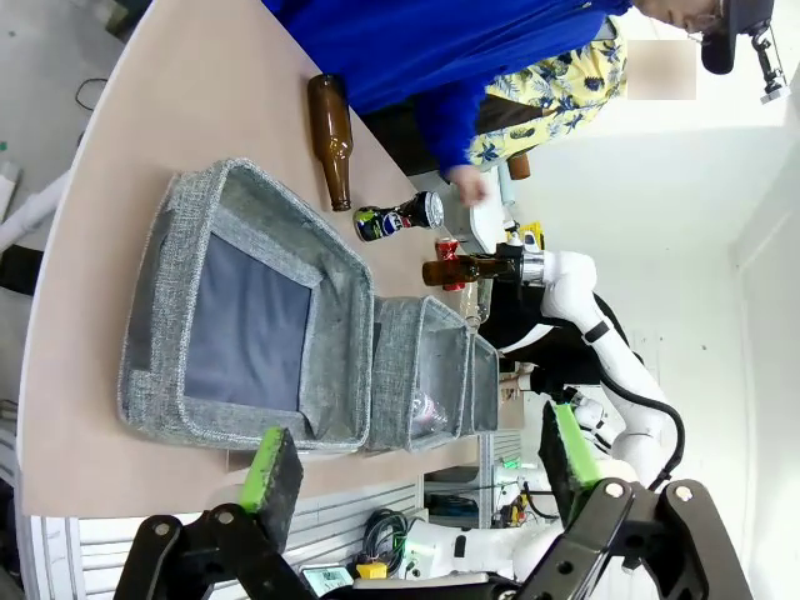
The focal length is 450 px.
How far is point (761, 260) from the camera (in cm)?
250.6
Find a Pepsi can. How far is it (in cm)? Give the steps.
Location: (398, 220)
Endpoints: (354, 225), (443, 207)
Span in pixels = √((443 - 354)² + (225 - 207)²) = 91 px
True span ≈ 13.9 cm
Depth = focal length × true span / span in pixels = 450 × 13.9 / 91 = 68.7 cm
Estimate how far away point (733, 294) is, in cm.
293.6
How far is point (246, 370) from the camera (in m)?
0.441
